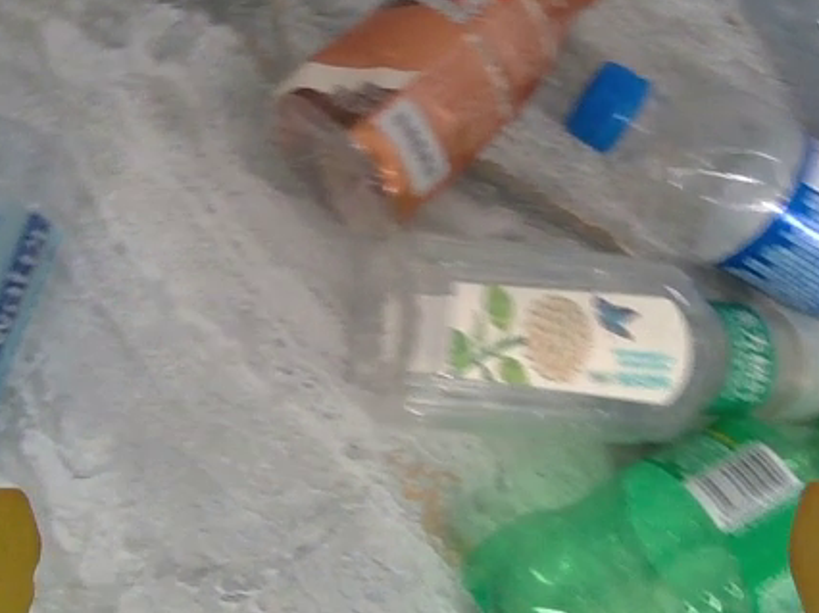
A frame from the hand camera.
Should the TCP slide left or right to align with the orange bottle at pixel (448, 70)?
right
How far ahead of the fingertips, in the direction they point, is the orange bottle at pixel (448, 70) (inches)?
6.3
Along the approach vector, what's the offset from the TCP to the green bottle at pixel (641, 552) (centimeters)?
8.7
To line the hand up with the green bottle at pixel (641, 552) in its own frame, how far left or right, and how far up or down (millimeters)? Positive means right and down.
67, 100
